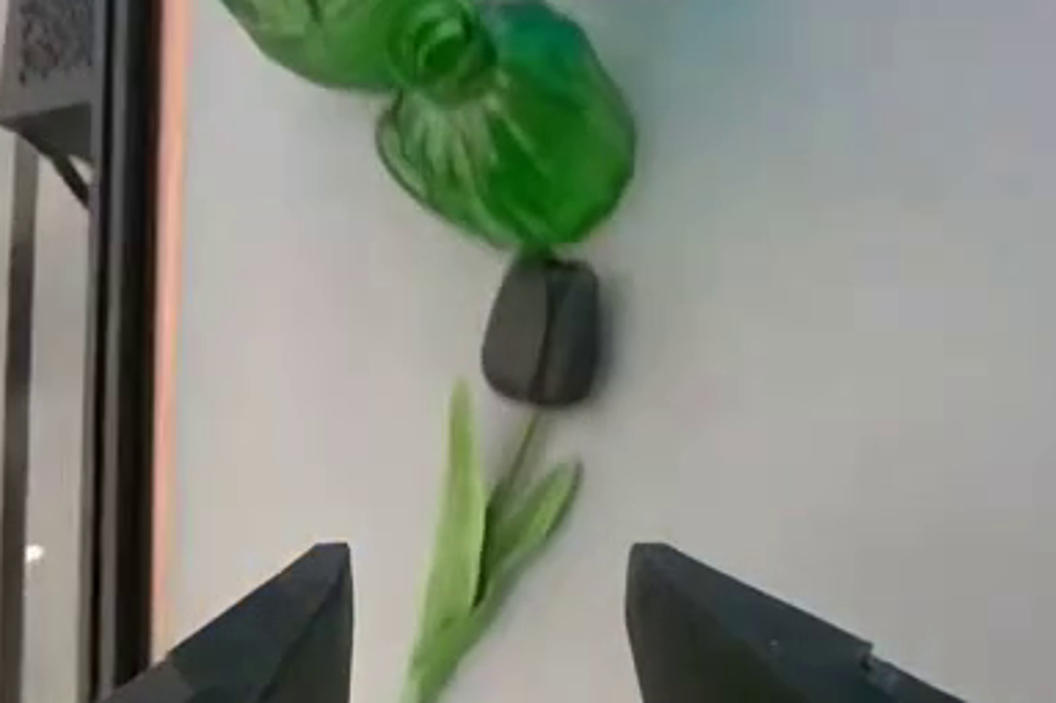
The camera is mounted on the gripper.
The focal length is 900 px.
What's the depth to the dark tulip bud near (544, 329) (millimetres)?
Roughly 257 mm from the viewpoint.
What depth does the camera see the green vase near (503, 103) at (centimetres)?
Close to 24.0 cm.
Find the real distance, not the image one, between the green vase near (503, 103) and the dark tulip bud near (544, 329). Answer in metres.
~0.063 m
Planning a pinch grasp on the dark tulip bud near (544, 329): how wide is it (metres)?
Looks like 0.034 m.
